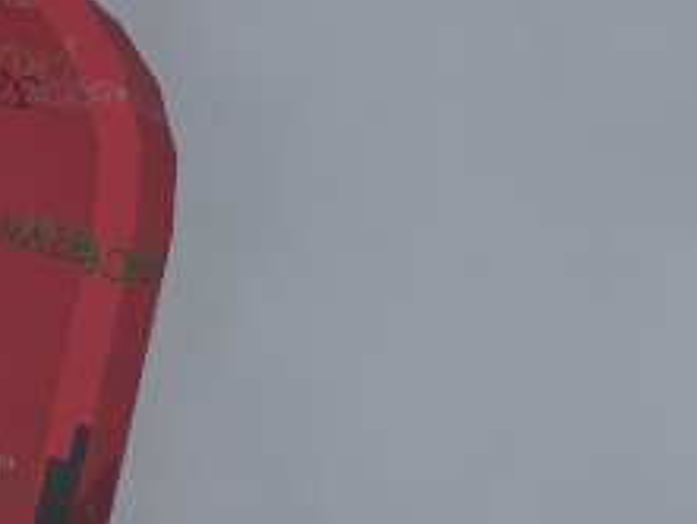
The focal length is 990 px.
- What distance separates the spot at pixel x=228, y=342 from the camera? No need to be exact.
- Looks like 15 cm.
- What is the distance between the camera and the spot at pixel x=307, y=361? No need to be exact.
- Approximately 15 cm.
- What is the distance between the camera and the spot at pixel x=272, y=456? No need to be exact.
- I'd say 15 cm.
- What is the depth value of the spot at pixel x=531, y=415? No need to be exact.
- Close to 15 cm.
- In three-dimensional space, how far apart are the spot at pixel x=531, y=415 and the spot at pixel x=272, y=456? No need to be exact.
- Estimated: 4 cm.
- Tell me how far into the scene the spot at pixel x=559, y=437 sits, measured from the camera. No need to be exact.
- Its depth is about 15 cm.
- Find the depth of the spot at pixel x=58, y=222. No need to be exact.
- Roughly 15 cm from the viewpoint.
